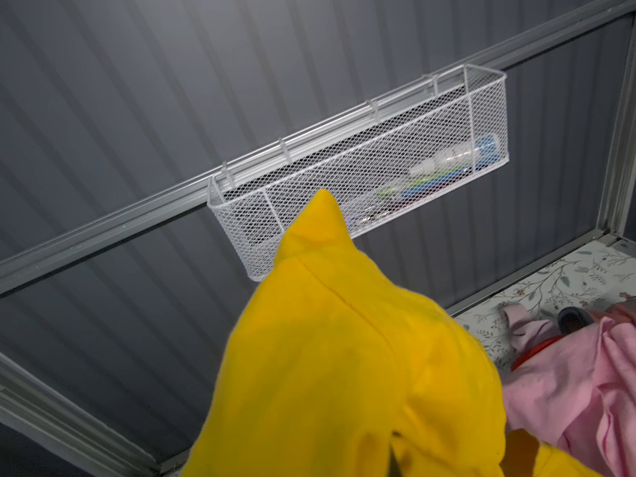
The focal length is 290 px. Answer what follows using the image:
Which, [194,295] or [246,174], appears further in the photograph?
[194,295]

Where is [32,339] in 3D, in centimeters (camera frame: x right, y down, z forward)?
(-43.3, 14.5, 48.1)

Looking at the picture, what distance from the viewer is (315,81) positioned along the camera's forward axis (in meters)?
0.41

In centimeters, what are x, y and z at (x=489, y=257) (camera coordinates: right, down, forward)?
(39.7, 4.0, 63.4)

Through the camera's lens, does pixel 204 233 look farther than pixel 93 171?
Yes

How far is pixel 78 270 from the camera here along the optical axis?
45.2cm

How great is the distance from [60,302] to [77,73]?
30.7cm

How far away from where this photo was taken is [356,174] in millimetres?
360

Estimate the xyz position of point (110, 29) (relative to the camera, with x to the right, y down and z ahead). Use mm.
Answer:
(-225, -215, 343)

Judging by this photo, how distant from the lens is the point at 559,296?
562mm

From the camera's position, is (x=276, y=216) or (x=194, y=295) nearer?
(x=276, y=216)

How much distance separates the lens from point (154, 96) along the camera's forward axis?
0.38 m

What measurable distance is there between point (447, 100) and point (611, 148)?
1.549ft

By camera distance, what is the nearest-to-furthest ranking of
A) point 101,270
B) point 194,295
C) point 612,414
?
point 612,414, point 101,270, point 194,295

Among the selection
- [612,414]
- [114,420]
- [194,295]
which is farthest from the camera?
[114,420]

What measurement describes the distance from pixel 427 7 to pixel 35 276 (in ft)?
2.09

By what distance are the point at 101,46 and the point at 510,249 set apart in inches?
30.97

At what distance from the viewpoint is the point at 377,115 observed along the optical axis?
418 millimetres

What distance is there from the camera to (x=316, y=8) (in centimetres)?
37.1

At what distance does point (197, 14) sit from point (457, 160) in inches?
13.90

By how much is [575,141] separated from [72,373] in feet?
3.34

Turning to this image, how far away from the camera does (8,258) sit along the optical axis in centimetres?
42.4

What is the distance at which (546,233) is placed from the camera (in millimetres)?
647
